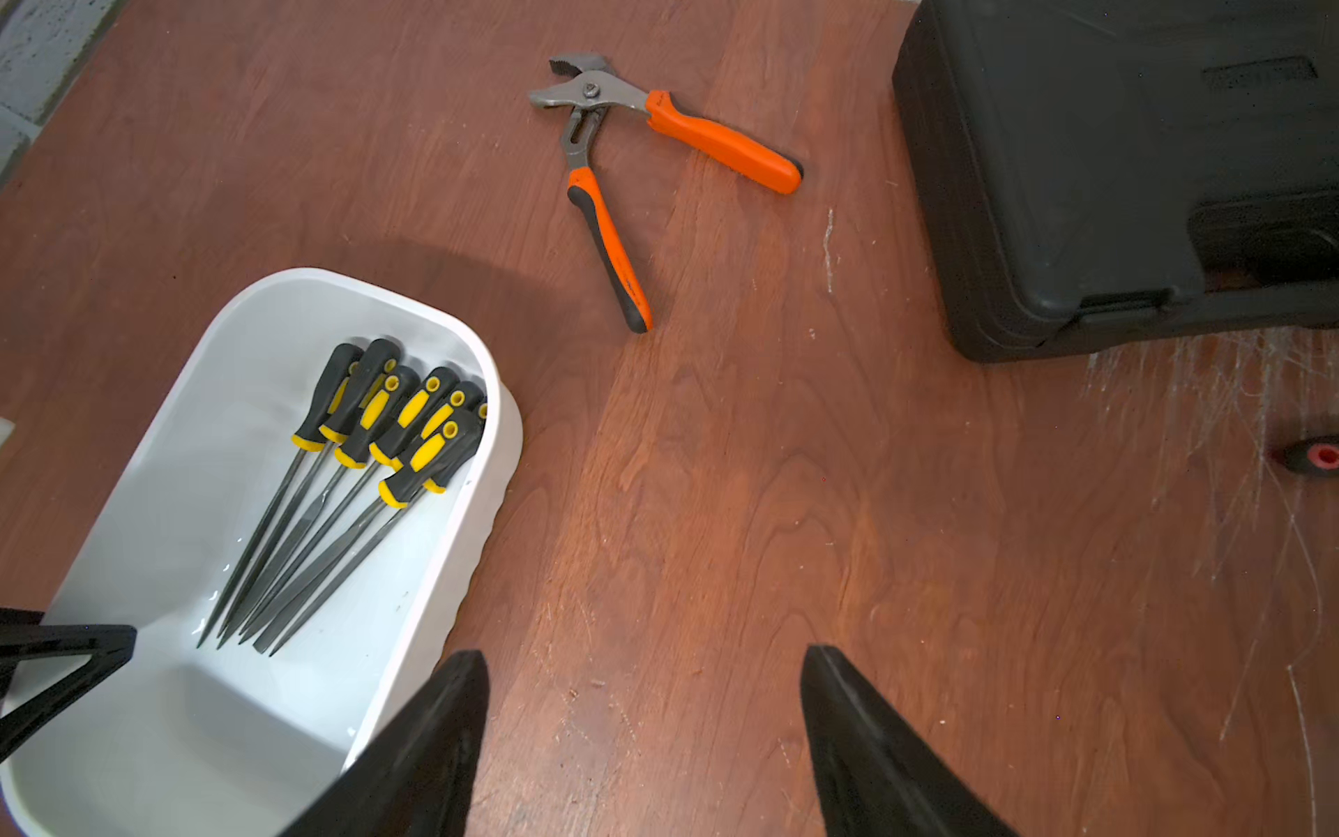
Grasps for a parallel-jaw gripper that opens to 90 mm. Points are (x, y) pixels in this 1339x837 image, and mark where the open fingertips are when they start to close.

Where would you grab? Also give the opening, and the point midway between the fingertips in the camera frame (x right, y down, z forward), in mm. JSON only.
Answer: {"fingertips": [[586, 268], [638, 243]], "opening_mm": 35, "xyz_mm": [-24, -89, 283]}

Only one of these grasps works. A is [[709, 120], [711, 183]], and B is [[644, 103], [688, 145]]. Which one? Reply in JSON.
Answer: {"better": "A", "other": "too_narrow"}

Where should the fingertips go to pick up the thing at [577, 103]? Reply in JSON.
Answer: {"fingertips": [[649, 145], [684, 102]]}

